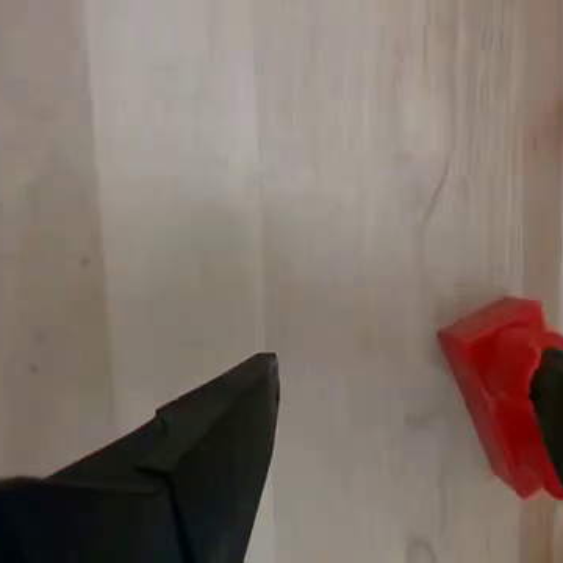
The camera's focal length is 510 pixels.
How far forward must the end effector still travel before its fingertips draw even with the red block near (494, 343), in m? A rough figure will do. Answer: roughly 0.05 m
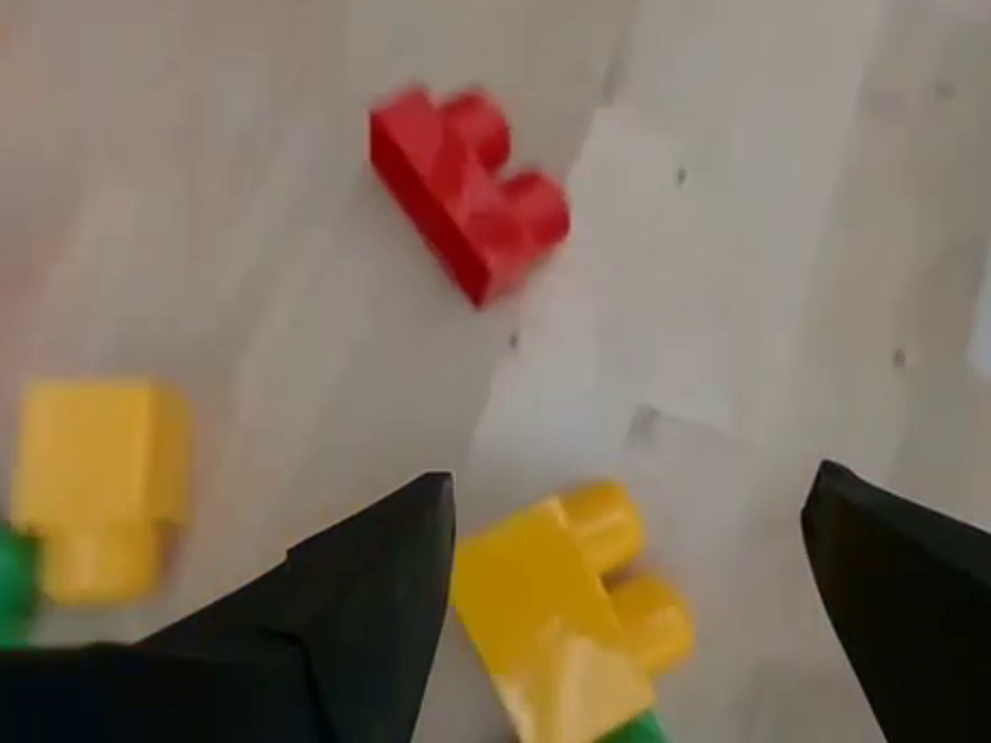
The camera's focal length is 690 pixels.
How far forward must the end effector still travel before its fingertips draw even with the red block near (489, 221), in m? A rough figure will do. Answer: roughly 0.11 m
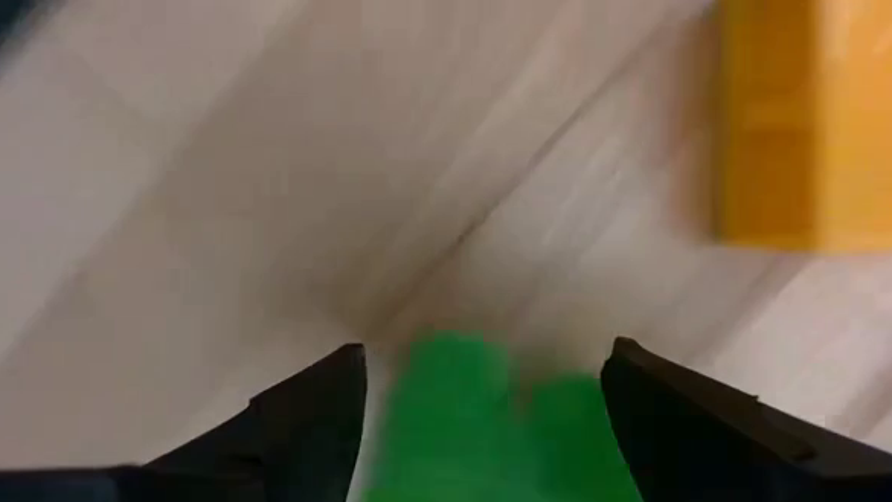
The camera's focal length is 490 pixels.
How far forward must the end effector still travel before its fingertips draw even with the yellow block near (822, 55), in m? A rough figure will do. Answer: roughly 0.01 m
